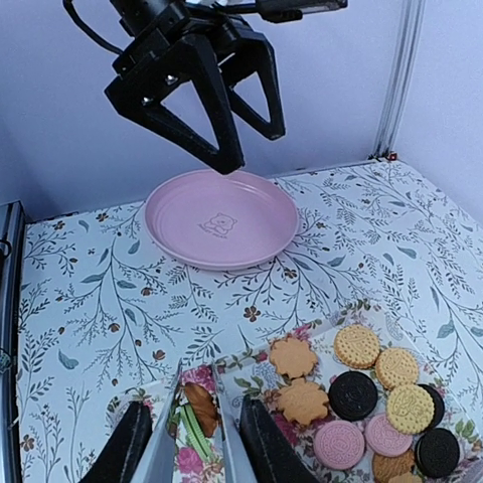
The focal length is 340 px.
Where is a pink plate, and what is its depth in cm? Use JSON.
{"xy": [216, 221], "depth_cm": 45.2}
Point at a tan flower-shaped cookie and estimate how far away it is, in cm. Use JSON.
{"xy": [302, 401], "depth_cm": 25.4}
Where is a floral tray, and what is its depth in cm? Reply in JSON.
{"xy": [248, 372], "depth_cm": 29.3}
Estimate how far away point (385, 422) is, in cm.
23.4
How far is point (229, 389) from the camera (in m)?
0.281
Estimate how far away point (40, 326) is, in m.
0.334
